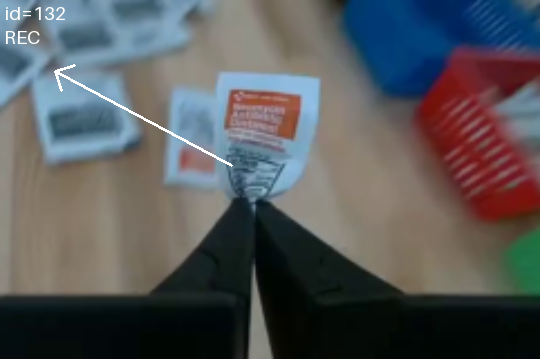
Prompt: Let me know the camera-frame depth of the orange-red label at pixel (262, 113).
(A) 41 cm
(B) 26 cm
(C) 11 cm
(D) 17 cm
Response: C

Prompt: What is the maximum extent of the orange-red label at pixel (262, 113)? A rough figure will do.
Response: 2 cm

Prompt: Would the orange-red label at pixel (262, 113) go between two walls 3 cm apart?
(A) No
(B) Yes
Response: B

